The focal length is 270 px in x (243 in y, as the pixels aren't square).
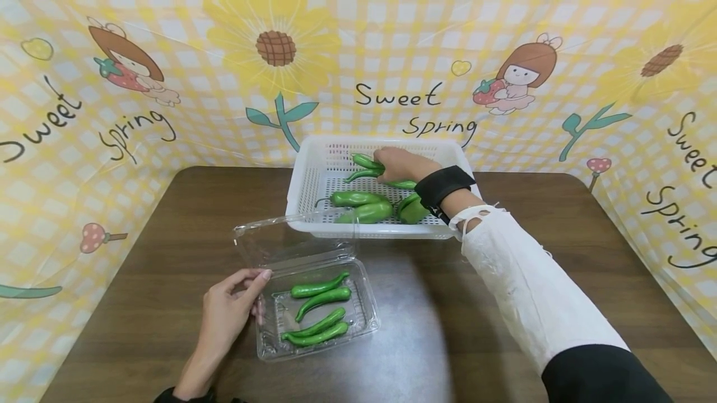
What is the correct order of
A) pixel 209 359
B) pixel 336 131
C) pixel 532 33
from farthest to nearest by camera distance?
pixel 336 131 > pixel 532 33 > pixel 209 359

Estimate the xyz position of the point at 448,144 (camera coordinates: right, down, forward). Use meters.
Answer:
(0.177, -0.142, 0.613)

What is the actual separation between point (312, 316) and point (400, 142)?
43.7 cm

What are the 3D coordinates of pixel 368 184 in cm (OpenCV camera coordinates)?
(-0.3, -4.4, 64.6)

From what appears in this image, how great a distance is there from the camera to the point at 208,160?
0.637m

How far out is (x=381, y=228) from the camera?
16.92 inches

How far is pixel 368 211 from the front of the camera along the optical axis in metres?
0.545

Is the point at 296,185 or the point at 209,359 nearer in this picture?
the point at 209,359

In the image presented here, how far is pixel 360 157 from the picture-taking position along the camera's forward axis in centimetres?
57.8

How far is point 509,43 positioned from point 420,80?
0.144 m

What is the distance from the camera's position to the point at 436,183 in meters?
0.398

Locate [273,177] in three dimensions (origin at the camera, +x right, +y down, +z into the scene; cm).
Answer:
(-23.0, -6.5, 65.8)

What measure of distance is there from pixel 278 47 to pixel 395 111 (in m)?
0.238

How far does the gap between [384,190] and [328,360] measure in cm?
38.2

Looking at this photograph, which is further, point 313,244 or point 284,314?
point 313,244

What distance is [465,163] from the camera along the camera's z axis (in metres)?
0.578

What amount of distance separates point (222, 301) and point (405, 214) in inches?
13.90

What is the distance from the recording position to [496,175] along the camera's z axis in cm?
70.6

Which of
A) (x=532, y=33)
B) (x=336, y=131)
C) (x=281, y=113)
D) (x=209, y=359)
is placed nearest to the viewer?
(x=209, y=359)

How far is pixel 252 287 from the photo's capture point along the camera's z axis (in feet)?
1.317

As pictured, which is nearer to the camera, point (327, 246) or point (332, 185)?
point (327, 246)

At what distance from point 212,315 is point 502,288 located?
36.2 centimetres

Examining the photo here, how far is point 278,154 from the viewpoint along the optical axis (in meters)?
0.622
